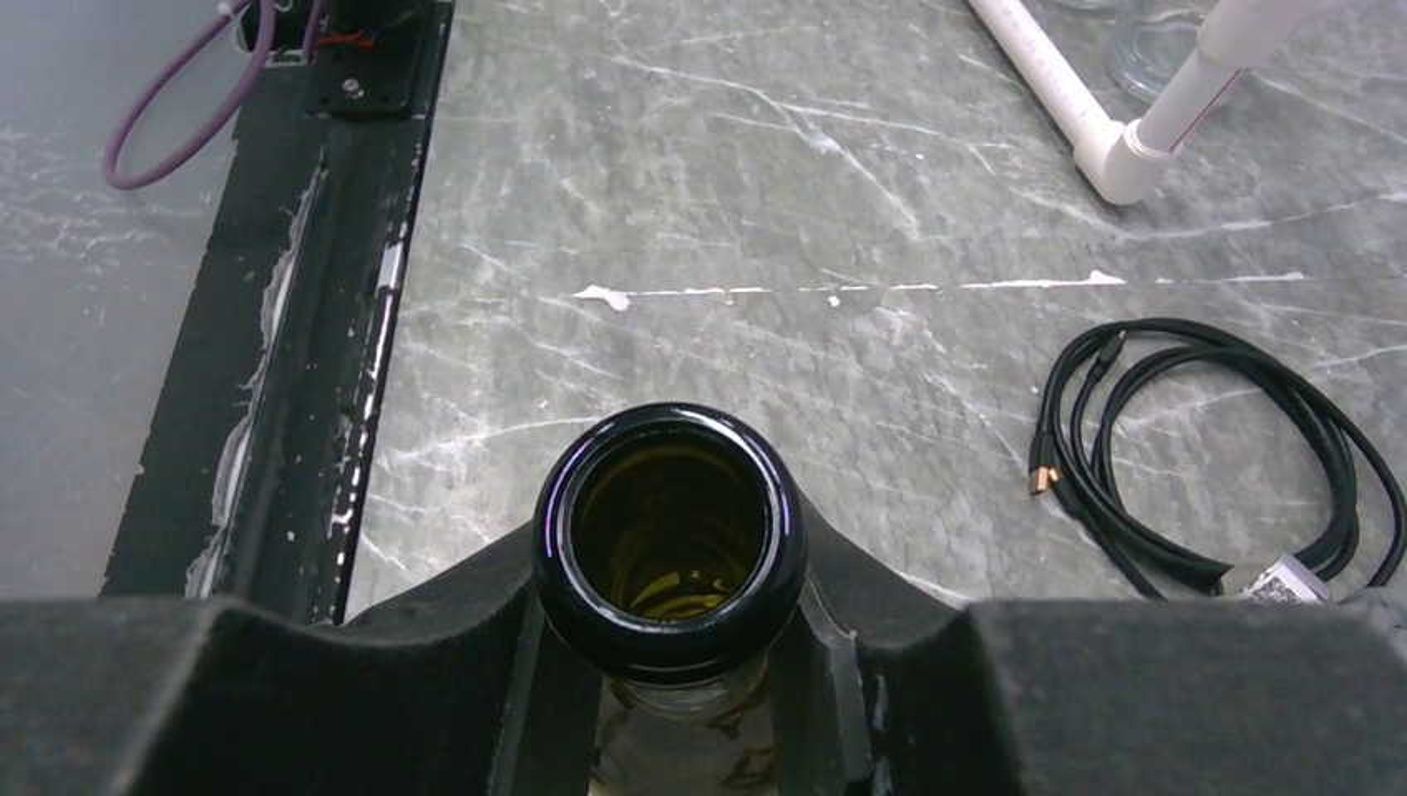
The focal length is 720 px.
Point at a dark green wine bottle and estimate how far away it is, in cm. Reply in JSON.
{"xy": [666, 523], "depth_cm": 11.8}
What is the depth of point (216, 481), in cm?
37.0
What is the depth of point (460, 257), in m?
0.436
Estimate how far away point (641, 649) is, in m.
0.086
